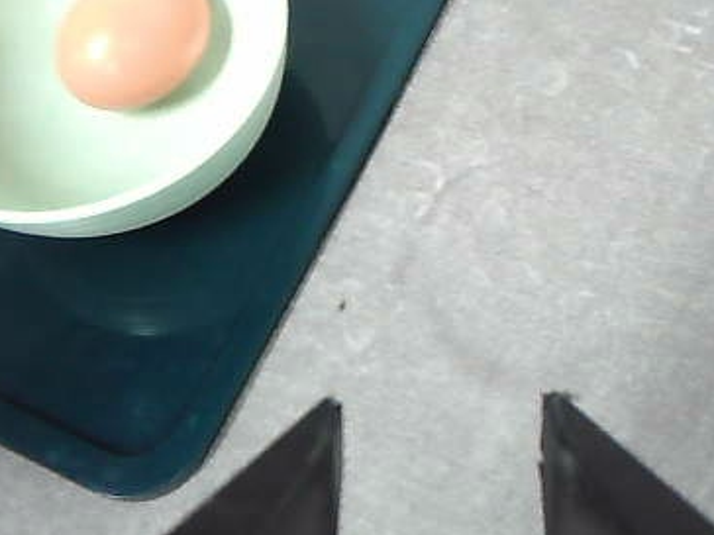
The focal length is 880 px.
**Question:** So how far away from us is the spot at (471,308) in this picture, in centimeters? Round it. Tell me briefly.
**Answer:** From the lens, the spot at (471,308) is about 30 cm away.

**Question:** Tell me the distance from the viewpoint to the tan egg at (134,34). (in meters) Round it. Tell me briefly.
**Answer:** The range from the camera to the tan egg at (134,34) is 0.31 m.

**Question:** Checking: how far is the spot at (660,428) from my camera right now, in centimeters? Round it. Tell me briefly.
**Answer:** The z-distance from the camera to the spot at (660,428) is 28 cm.

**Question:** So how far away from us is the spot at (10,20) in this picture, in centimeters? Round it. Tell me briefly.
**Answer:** Looking through the camera, the spot at (10,20) is about 33 cm away.

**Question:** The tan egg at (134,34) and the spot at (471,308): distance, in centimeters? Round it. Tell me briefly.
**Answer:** Going straight from the tan egg at (134,34) to the spot at (471,308) covers 15 cm.

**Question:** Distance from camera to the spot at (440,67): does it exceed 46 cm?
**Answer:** Nope.

